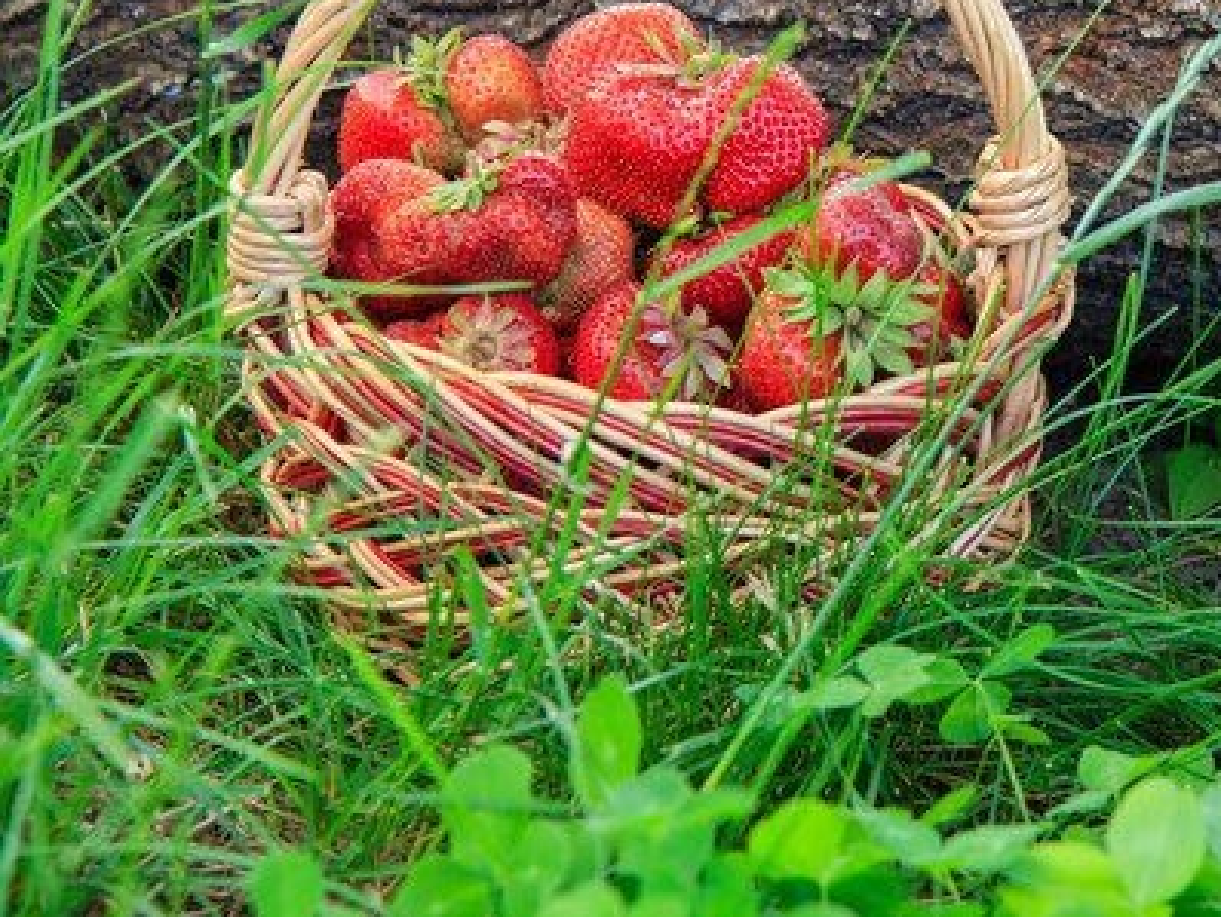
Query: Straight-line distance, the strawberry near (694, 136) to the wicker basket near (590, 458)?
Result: 9.1 centimetres
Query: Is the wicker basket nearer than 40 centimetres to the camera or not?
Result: no
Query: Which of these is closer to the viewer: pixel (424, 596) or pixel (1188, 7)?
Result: pixel (424, 596)
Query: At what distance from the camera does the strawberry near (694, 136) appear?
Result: 77.0 centimetres
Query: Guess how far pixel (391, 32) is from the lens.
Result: 92.2 centimetres
